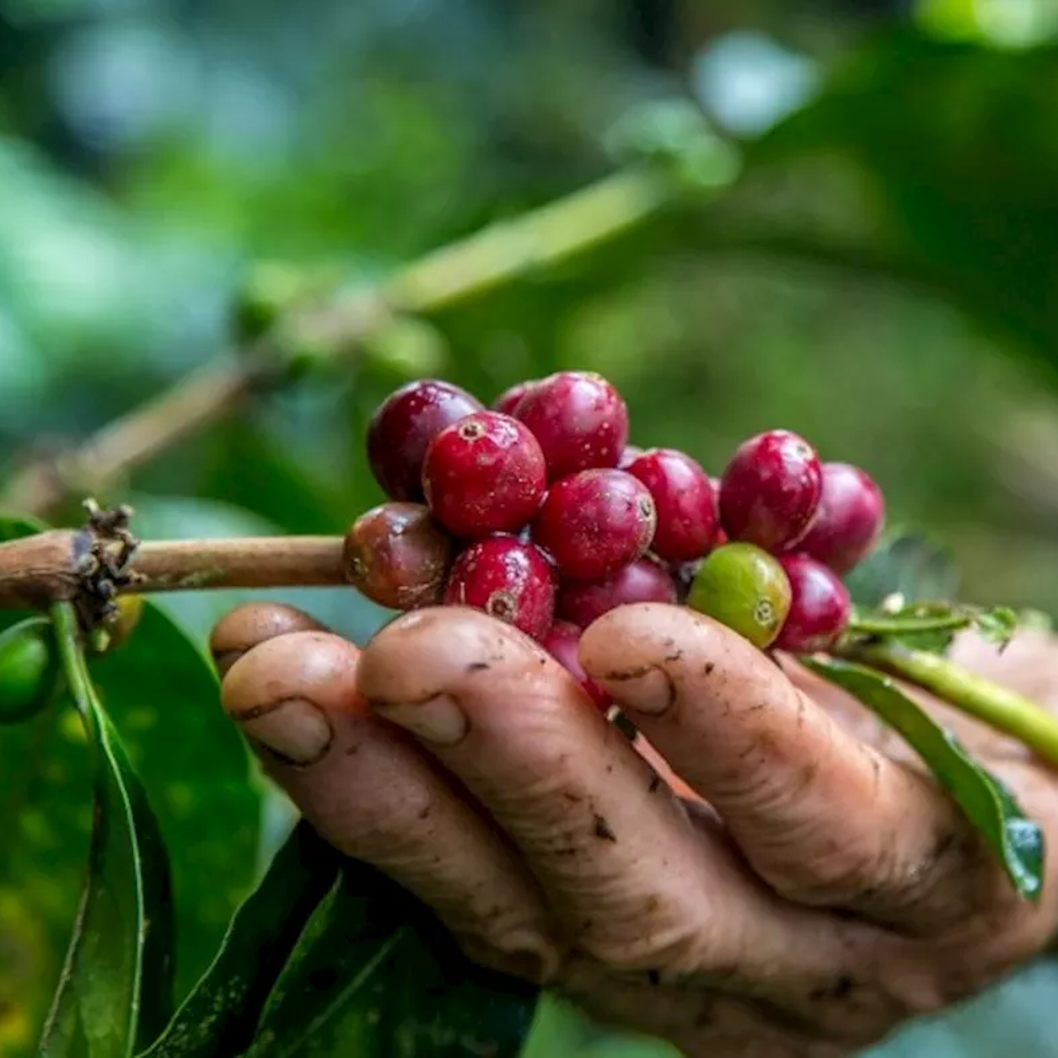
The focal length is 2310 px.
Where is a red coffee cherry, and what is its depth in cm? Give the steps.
Position in the image: (485, 475)
Endpoints: (464, 539), (504, 416)
Apparent size = √((504 − 464)² + (539 − 416)²) = 129 px
Physical size ≈ 1.5 cm
Distance from the camera = focal length × physical size / apparent size = 2310 × 1.5 / 129 = 26.9 cm
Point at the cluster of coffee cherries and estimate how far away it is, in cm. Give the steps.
Position in the image: (602, 516)
Endpoints: (381, 485), (866, 553)
Apparent size = √((866 − 381)² + (553 − 485)²) = 490 px
Physical size ≈ 6.0 cm
Distance from the camera = focal length × physical size / apparent size = 2310 × 6.0 / 490 = 28.3 cm
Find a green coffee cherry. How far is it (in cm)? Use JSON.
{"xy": [12, 672], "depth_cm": 28.2}
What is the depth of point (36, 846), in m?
0.335
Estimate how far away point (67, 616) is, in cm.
28.2
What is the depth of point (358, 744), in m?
0.269
